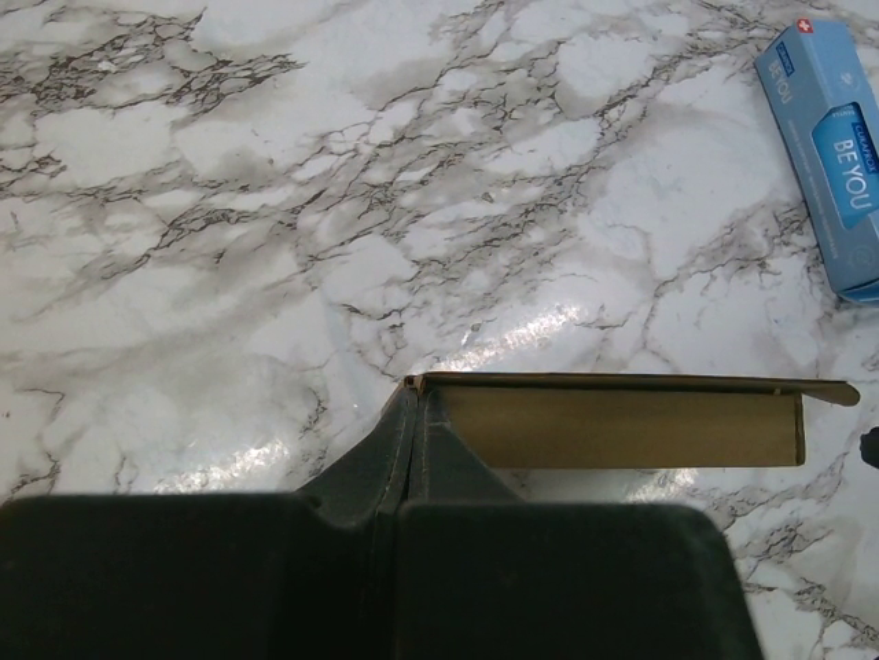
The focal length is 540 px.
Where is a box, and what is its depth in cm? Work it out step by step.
Position in the image: (519, 420)
Endpoints: (631, 376), (631, 466)
Apparent span = 466 - 376 = 90 px
Physical span ≈ 2.8 cm
Distance = focal length × physical span / apparent span = 540 × 2.8 / 90 = 16.8 cm
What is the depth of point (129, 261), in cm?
23.2
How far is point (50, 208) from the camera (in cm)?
23.2
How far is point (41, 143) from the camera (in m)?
0.239
